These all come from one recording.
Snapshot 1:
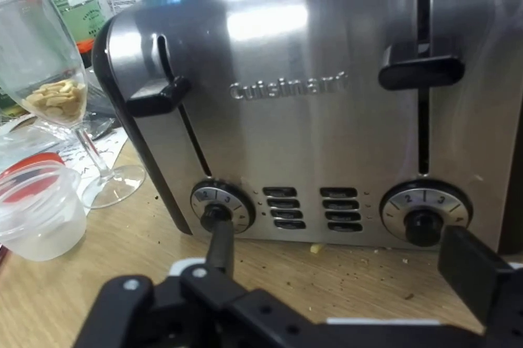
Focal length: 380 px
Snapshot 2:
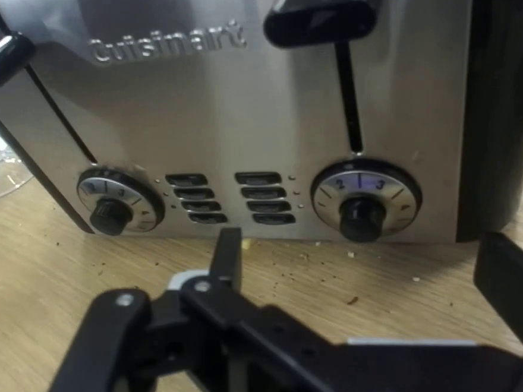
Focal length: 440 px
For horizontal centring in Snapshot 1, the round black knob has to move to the left.
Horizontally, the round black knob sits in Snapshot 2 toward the left.
